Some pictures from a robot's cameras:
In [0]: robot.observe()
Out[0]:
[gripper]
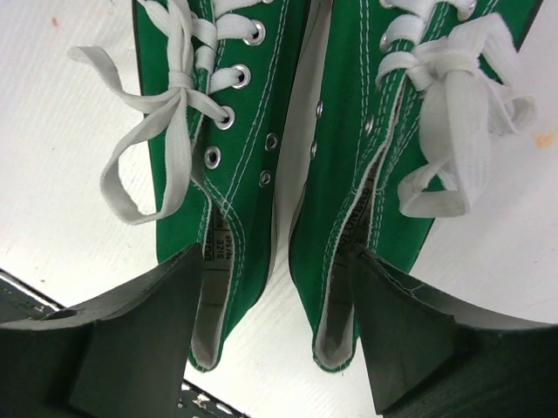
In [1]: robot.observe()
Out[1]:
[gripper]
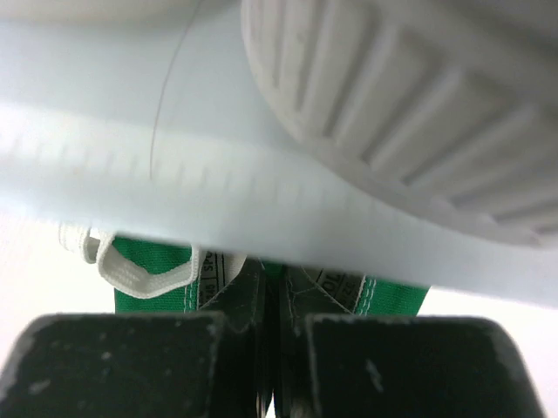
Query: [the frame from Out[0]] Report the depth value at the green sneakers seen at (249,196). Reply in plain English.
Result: As far as I can tell, the green sneakers seen at (249,196) are 149 mm from the camera.
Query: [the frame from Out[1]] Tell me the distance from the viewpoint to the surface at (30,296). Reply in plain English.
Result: The depth of the surface at (30,296) is 204 mm.
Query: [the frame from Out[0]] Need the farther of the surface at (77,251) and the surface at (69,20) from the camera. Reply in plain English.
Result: Of the two, the surface at (77,251) and the surface at (69,20), the farther is the surface at (77,251).
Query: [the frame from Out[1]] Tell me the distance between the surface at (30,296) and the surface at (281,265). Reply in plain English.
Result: The 3D distance between the surface at (30,296) and the surface at (281,265) comes to 180 mm.
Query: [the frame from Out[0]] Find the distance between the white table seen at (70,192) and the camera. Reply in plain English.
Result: Along the camera's viewing axis, the white table seen at (70,192) is 212 mm out.
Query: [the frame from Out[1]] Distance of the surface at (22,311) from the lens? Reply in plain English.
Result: The z-distance from the camera to the surface at (22,311) is 204 mm.
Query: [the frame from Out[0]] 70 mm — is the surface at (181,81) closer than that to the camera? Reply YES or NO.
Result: NO
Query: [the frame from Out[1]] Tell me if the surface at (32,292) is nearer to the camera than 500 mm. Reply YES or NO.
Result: YES
